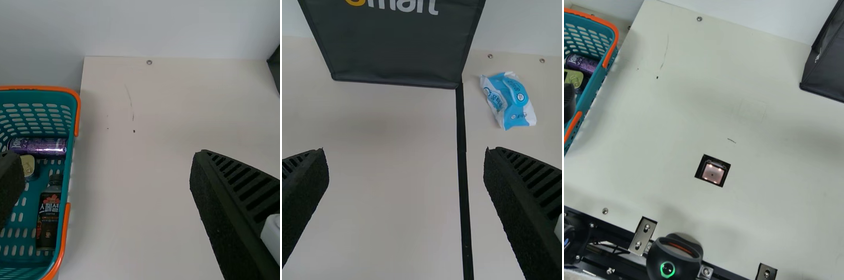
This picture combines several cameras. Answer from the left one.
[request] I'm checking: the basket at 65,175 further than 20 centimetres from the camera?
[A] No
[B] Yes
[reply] B
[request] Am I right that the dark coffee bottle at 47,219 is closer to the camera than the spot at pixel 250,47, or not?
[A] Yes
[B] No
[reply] A
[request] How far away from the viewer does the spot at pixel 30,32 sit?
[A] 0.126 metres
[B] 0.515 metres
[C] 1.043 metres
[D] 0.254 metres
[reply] B
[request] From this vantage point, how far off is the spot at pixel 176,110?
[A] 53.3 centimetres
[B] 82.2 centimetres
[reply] A
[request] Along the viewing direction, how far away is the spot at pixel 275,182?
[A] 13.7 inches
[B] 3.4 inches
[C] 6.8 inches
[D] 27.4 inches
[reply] B
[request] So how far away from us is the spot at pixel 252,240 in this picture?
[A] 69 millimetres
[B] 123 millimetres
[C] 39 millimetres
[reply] A
